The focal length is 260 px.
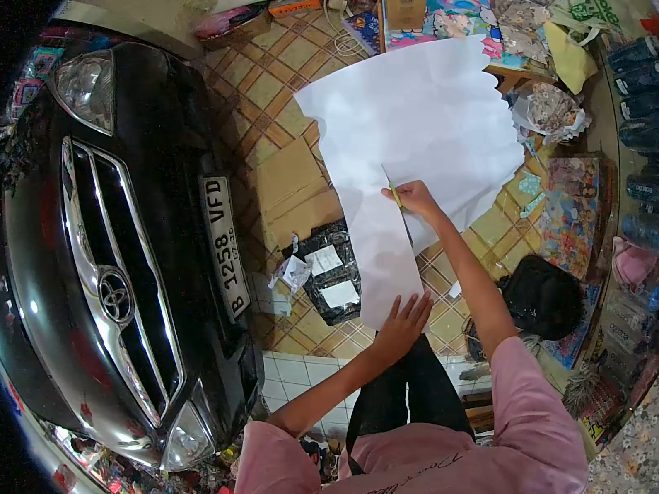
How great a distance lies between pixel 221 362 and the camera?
754 mm

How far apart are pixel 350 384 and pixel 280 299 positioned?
3.187ft

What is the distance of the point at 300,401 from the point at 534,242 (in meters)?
1.206

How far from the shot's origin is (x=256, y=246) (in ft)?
4.039

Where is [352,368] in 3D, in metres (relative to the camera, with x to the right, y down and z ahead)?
(0.032, 0.200, 0.385)

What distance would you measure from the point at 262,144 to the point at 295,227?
432 mm

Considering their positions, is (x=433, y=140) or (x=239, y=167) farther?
(x=239, y=167)

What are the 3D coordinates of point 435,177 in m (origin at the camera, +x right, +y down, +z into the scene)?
(0.238, -0.158, 0.527)

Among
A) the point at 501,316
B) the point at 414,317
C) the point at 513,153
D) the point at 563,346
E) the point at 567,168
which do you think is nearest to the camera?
the point at 501,316

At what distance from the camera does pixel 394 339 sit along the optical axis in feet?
1.319

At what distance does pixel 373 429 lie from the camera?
0.488 m

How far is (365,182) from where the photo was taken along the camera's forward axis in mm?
567

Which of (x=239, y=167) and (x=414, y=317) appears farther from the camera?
(x=239, y=167)

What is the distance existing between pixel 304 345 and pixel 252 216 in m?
0.748

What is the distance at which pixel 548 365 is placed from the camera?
0.890m

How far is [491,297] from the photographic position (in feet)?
1.126

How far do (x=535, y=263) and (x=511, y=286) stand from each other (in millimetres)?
173

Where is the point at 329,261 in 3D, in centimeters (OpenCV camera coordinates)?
(0.1, 6.4, 111.6)

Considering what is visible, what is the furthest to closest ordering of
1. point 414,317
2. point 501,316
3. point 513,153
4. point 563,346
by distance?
1. point 563,346
2. point 513,153
3. point 414,317
4. point 501,316

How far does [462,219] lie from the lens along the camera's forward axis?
0.666m

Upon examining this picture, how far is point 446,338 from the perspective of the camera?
1156mm

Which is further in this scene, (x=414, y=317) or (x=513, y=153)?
(x=513, y=153)

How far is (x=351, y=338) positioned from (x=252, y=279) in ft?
1.939
